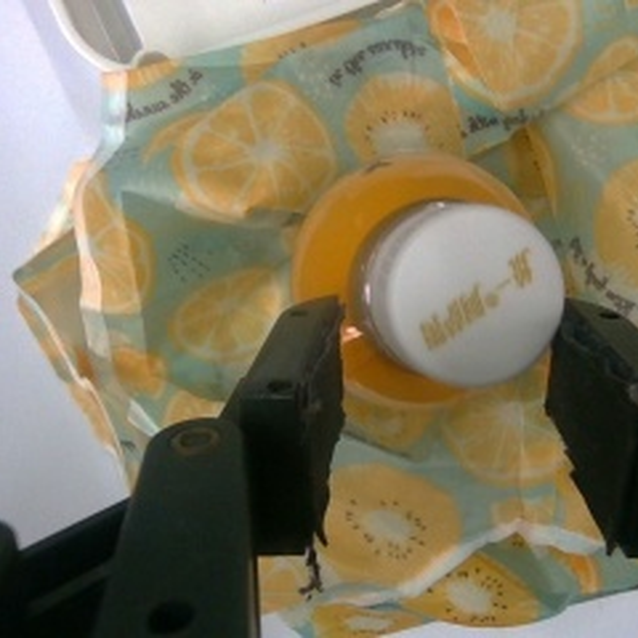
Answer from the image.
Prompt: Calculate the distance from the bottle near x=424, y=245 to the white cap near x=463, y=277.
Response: ~1.0cm

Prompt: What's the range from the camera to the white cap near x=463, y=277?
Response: ~8.8cm

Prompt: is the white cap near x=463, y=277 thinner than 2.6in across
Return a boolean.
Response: true

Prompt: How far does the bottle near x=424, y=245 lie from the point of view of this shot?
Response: ~8.1cm

